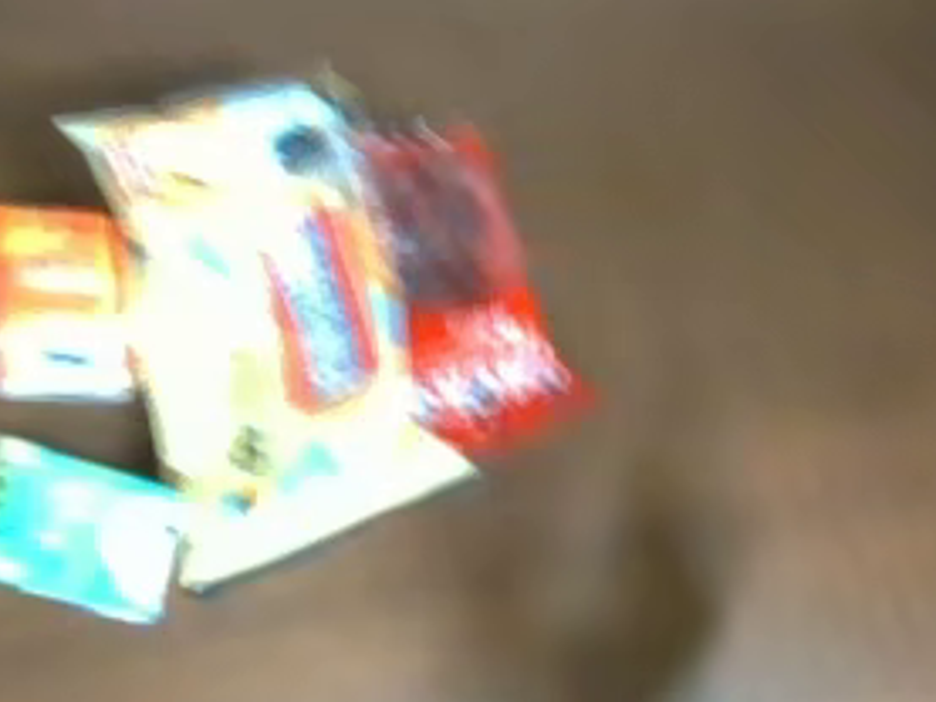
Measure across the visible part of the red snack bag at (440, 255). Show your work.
Real size ≈ 16.1 cm
Edge pixels: (390, 134), (517, 439)
Size in the image = √((517 - 390)² + (439 - 134)²) = 330 px
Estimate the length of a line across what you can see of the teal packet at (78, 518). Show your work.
Real size ≈ 5.1 cm
Edge pixels: (54, 597), (94, 468)
Size in the image = √((94 - 54)² + (597 - 468)²) = 135 px
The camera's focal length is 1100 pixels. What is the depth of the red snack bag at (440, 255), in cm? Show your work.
Depth = focal length · real size / size in the image = 1100 · 16.1 / 330 = 53.7 cm
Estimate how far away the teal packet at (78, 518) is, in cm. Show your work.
Depth = focal length · real size / size in the image = 1100 · 5.1 / 135 = 41.6 cm
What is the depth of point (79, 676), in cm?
43.3
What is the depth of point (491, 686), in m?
0.509
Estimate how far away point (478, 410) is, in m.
0.509
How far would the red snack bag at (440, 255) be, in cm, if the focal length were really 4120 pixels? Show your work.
Depth = focal length · real size / size in the image = 4120 · 16.1 / 330 = 201.0 cm
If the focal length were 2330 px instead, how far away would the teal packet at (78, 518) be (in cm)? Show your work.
Depth = focal length · real size / size in the image = 2330 · 5.1 / 135 = 88.0 cm
